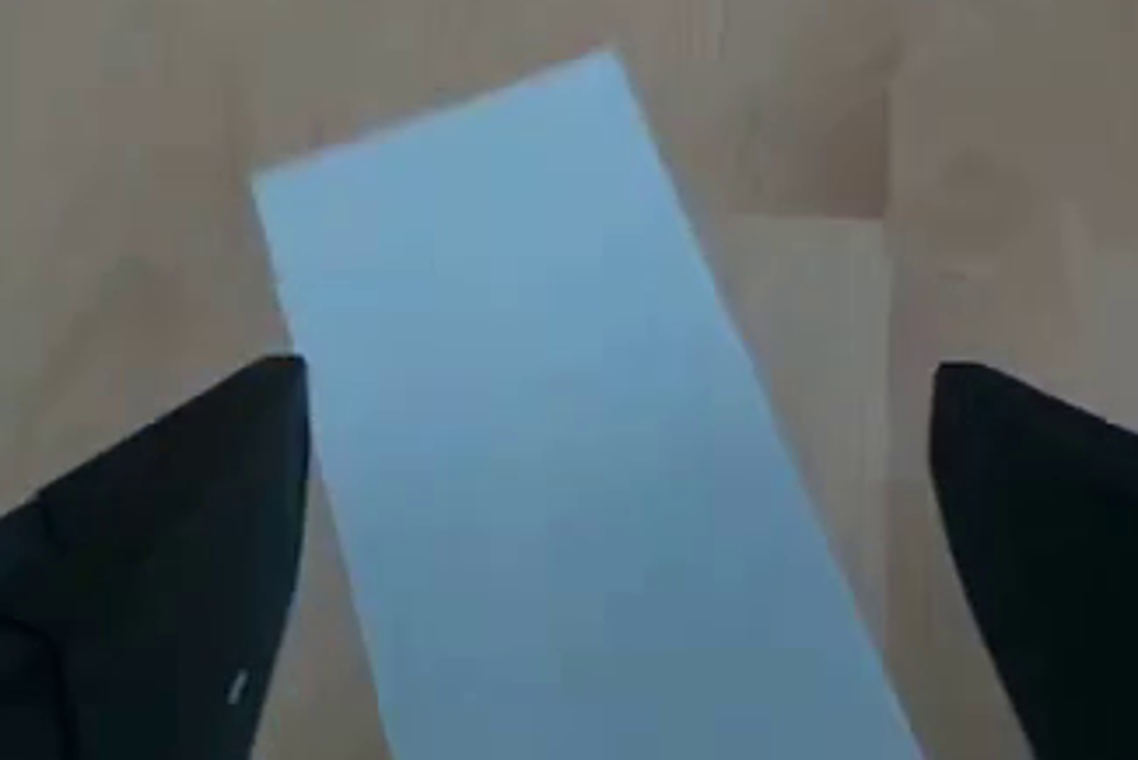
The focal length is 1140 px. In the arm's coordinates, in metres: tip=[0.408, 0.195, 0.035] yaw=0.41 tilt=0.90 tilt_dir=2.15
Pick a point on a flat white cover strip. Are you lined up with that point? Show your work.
Flat white cover strip: pixel (561, 464)
Where the gripper would land if lowered straight down: (633, 490)
Error right in the image ≈ -0.008 m
Error up in the image ≈ 0.004 m
Image right, in the arm's axes = (cos(yaw), sin(yaw)) = (cos(0.41), sin(0.41)) = (0.917, 0.399)
Image up, in the arm's axes = (-sin(yaw), cos(yaw)) = (-0.399, 0.917)
Move = error right × image right + error up × image up = -0.008 × (0.917, 0.399) + 0.004 × (-0.399, 0.917) = (-0.009, 0.000) m
Target = tip + move = (0.408, 0.195) + (-0.009, 0.000) = (0.399, 0.195) m
Length of the move = √((-0.009)² + 0.000²) = 0.009 m
Lined up (within 0.02 m)? 0.009 < 0.02, so yes
